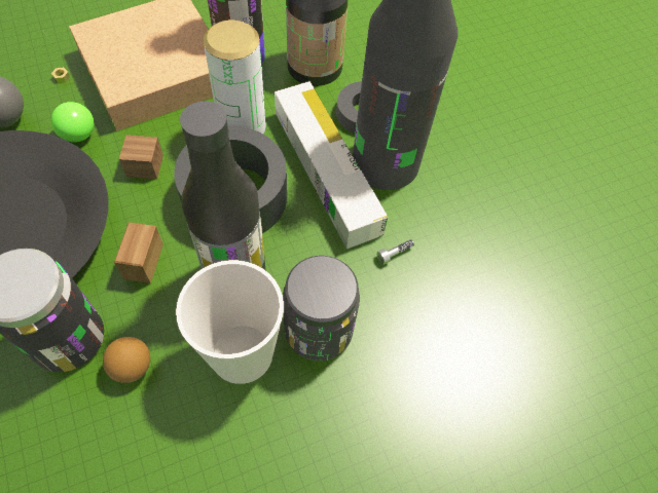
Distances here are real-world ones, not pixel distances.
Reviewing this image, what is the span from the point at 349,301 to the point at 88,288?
26.8 cm

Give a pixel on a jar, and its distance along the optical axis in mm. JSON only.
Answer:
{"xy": [46, 311], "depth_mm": 447}

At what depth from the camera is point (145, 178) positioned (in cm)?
64.2

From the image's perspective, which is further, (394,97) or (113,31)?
(113,31)

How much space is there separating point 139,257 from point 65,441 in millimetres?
170

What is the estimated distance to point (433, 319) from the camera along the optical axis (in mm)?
576

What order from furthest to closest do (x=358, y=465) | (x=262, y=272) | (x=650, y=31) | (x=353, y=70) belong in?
(x=650, y=31), (x=353, y=70), (x=358, y=465), (x=262, y=272)

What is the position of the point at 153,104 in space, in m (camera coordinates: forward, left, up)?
(0.666, 0.196, 0.159)

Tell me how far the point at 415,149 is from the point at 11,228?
0.415 metres

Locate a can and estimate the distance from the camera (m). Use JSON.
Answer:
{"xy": [236, 73], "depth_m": 0.571}

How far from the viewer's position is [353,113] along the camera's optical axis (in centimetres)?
67.5

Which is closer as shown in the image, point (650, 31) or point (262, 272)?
point (262, 272)

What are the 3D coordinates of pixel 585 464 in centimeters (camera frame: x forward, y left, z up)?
(51.6, -22.2, -18.9)

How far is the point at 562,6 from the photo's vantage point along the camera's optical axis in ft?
2.660

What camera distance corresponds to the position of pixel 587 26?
2.603 ft

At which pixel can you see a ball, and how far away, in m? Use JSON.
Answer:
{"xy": [126, 359], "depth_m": 0.505}

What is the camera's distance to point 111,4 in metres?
0.774

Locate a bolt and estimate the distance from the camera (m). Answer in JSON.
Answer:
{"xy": [399, 249], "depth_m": 0.601}

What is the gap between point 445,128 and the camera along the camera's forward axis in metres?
0.695

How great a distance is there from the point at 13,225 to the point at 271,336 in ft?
1.078

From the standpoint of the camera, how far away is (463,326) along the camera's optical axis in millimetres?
574
